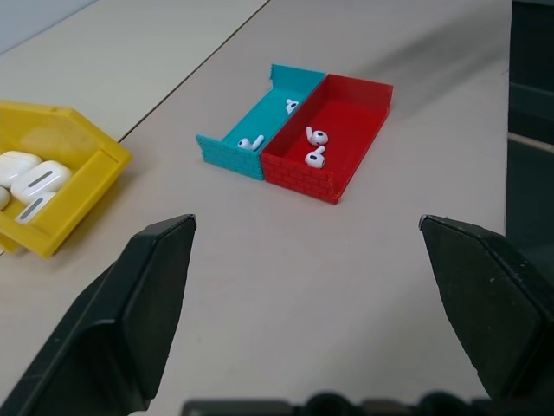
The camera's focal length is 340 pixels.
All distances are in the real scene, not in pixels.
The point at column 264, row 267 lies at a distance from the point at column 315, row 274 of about 3.8 cm.
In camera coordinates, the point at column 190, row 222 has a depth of 9.8 cm.
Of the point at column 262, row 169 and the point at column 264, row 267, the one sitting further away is the point at column 262, row 169.
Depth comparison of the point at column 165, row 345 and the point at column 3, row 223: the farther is the point at column 3, row 223.
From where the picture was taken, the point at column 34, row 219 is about 25.7 cm away.
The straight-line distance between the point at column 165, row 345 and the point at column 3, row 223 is 24.2 cm.
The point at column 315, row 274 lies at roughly 24.5 cm from the camera.
